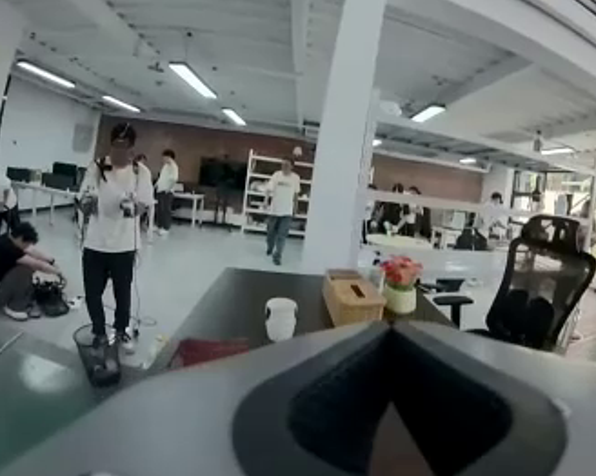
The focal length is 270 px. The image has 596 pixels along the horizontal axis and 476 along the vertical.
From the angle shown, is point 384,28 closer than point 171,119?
Yes

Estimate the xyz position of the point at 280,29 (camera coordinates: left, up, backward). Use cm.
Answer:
(28.1, 190.2, -218.6)

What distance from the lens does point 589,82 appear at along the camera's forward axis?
107.6 cm

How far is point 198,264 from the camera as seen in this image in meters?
3.897

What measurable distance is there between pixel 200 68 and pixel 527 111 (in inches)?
176.05

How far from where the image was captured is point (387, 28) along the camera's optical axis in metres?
1.743

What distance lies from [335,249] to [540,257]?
3.273ft

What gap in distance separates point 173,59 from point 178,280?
9.019ft

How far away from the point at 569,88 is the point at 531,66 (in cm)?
92.2

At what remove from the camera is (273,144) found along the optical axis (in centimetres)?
492.9

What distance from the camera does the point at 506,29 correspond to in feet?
3.306

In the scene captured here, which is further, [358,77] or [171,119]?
[171,119]

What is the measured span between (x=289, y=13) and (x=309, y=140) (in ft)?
9.112

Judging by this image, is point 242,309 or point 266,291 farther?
point 266,291

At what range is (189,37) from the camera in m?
2.566

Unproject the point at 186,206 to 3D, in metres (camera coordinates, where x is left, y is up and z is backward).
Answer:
(2.313, 0.604, -5.786)

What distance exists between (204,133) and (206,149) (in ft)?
1.008

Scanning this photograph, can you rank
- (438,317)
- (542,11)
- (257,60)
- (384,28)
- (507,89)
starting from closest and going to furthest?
(438,317), (542,11), (384,28), (507,89), (257,60)

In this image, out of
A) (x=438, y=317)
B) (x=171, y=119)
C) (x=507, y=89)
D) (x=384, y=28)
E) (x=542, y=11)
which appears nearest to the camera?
(x=438, y=317)

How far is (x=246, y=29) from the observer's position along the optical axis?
2281 millimetres

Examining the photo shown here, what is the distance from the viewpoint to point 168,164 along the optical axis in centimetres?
490.0

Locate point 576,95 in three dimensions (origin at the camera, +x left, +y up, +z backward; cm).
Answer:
(-285.2, 147.2, -162.5)

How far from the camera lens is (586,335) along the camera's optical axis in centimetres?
173.3
